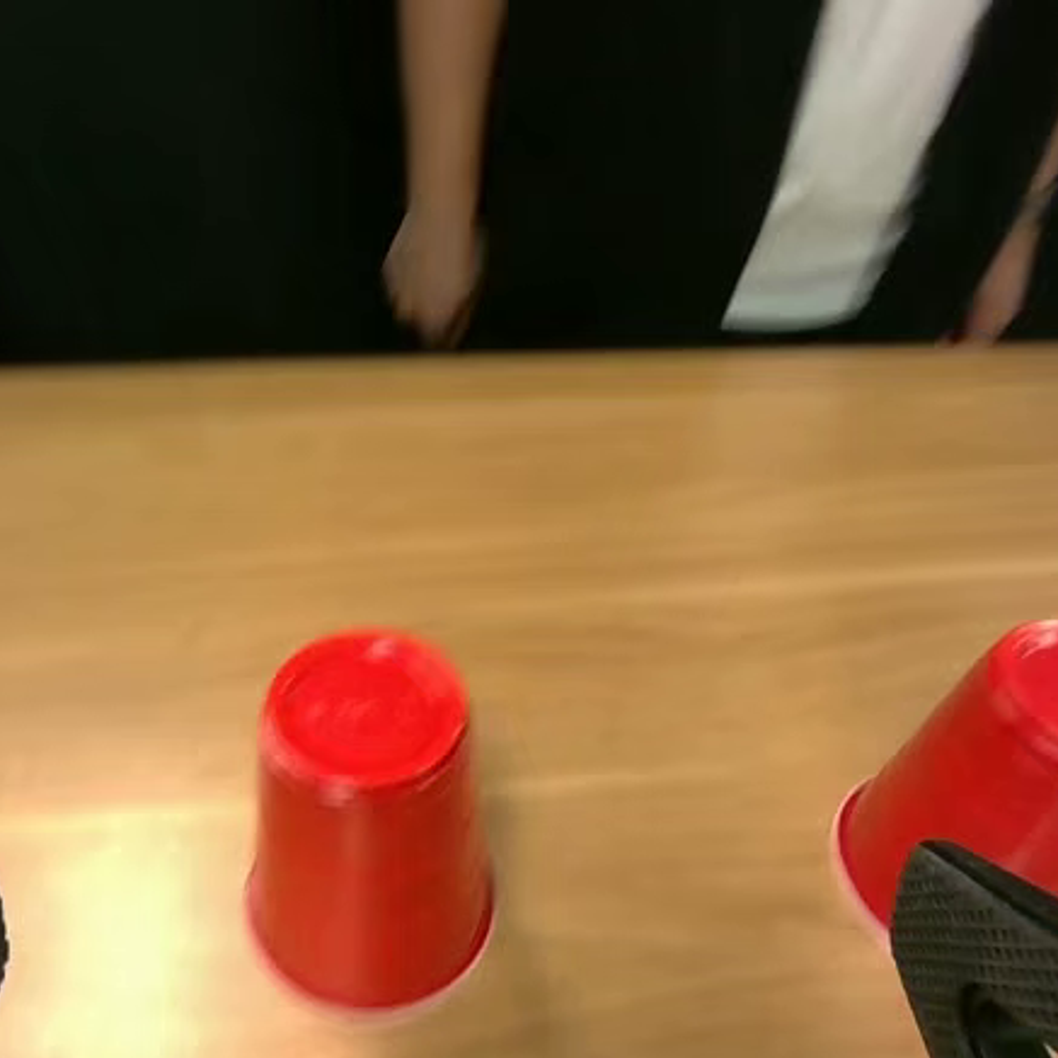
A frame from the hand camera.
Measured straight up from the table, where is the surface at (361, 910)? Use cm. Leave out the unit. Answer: 5.7
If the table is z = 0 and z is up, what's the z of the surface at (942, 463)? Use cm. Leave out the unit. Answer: 0.0
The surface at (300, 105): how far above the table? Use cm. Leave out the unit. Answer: 14.2
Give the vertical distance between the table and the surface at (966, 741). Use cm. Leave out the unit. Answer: 8.5
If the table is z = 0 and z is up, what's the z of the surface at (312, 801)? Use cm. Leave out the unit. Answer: 10.2
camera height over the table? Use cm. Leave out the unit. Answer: 33.2
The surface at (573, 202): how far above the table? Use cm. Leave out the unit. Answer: 8.8
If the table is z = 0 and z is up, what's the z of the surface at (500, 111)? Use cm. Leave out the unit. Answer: 14.7
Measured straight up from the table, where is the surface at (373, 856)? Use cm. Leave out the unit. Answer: 8.2
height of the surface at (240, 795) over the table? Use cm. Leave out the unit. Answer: 0.0
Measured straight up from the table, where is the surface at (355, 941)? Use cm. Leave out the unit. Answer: 4.1
